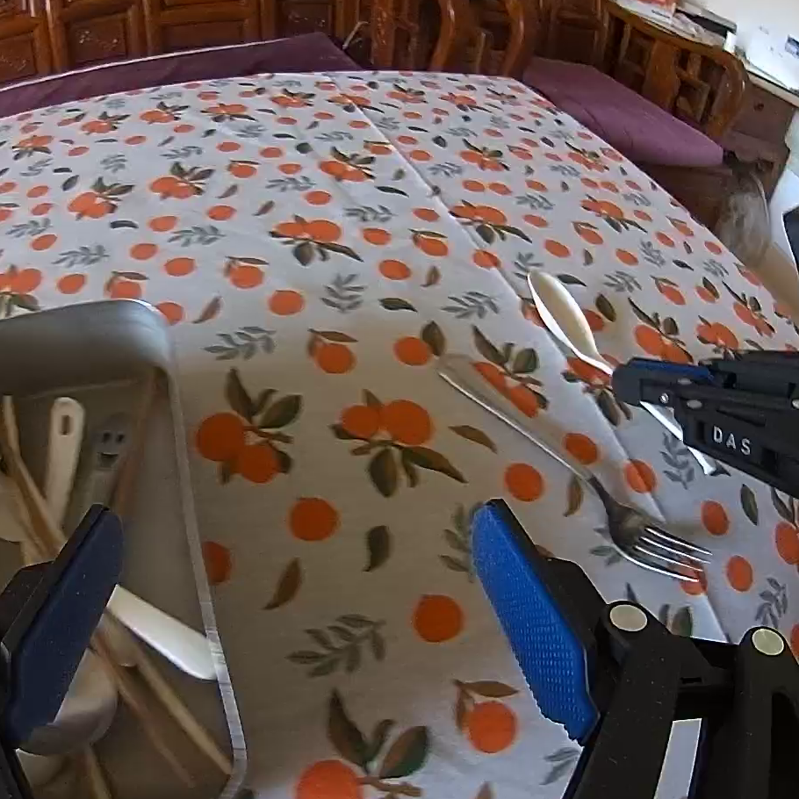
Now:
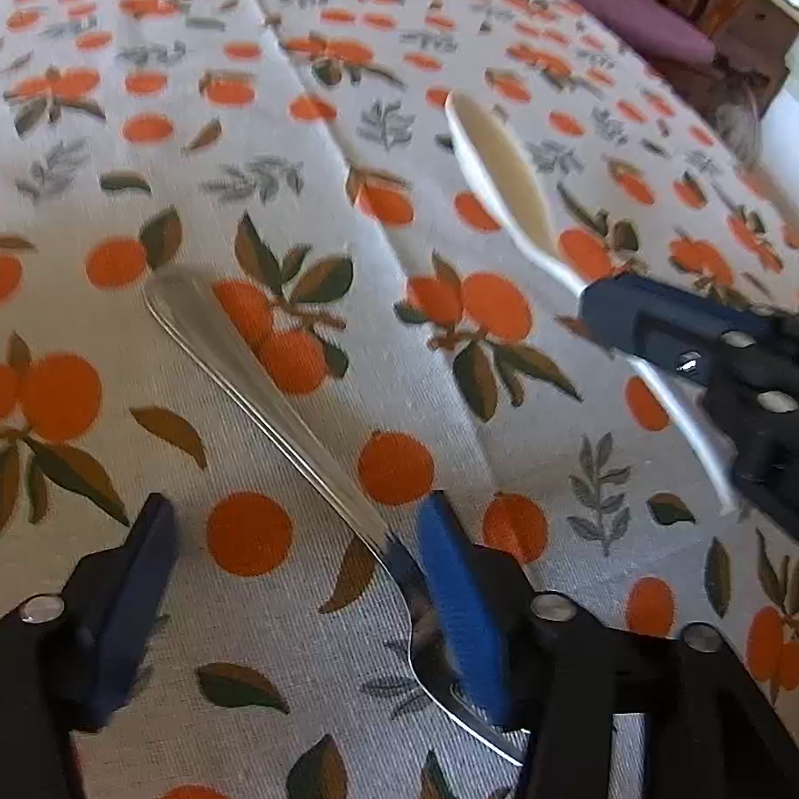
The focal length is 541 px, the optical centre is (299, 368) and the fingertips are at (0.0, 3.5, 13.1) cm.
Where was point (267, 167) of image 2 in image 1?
[475, 297]
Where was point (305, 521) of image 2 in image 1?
[547, 473]
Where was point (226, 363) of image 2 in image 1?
[492, 402]
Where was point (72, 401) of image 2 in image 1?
[415, 424]
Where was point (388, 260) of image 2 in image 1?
[553, 349]
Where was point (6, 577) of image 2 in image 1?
[401, 518]
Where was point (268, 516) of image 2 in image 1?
[530, 472]
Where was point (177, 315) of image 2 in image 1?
[458, 379]
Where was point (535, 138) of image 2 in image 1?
[609, 270]
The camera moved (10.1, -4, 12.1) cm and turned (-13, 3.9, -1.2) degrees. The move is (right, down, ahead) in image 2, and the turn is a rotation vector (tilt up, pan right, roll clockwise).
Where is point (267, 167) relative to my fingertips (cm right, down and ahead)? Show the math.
Match in image 1: (475, 297)
Lens distortion: too large to triangulate
Depth by eye ≈ 18.9 cm
Right of the camera ≈ -1.2 cm
Down from the camera ≈ -7.4 cm
From the fingertips = (right, down, depth) − fingertips = (-1.2, -7.4, 18.9) − (0.0, 3.5, 13.1) = (-1.2, -10.9, 5.8) cm
Between the fingers? no
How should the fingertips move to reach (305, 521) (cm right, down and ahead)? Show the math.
Match in image 1: (547, 473)
Lens distortion: too large to triangulate
Depth by eye ≈ 12.9 cm
Right of the camera ≈ 0.2 cm
Down from the camera ≈ 3.8 cm
From the fingertips = (right, down, depth) − fingertips = (0.2, 3.8, 12.9) − (0.0, 3.5, 13.1) = (0.2, 0.3, -0.2) cm
Between the fingers? yes
